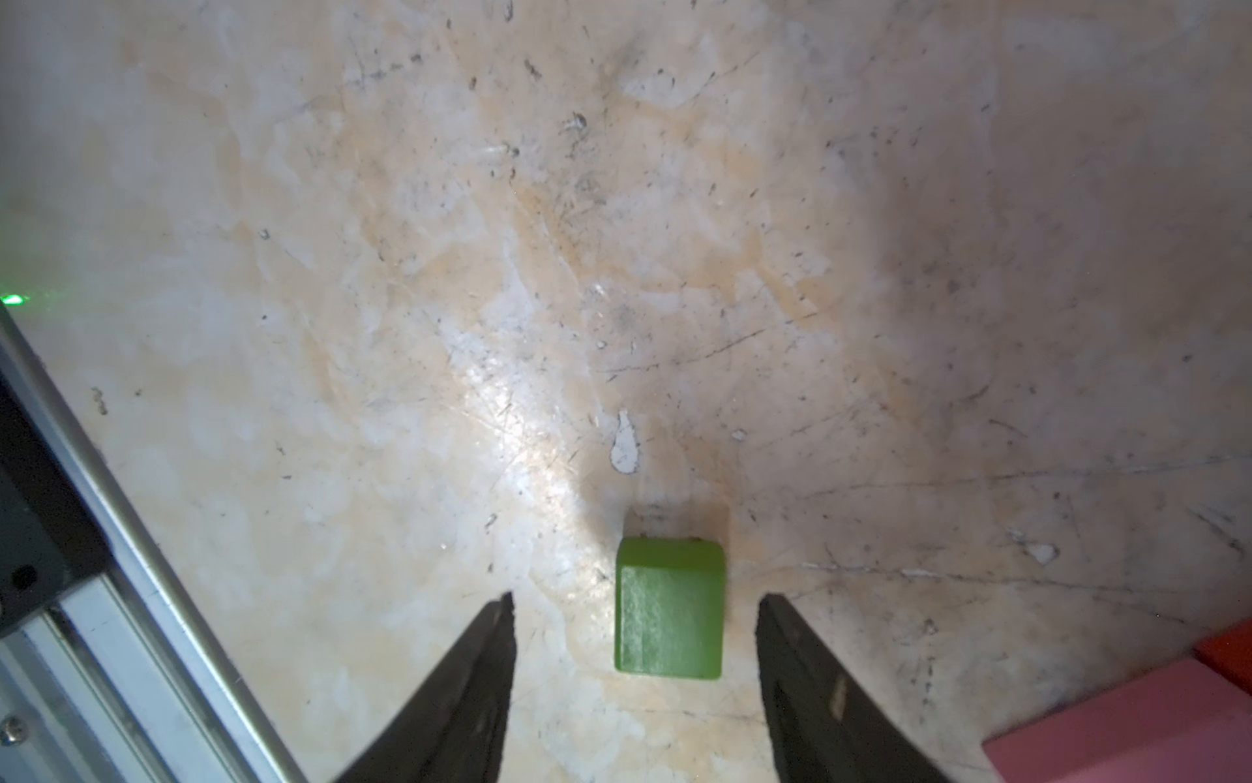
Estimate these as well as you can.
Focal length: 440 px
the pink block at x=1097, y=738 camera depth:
11.8cm
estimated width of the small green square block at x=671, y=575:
2.9cm
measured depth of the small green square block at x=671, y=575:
11.9cm
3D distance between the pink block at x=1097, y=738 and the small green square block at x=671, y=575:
12.2cm
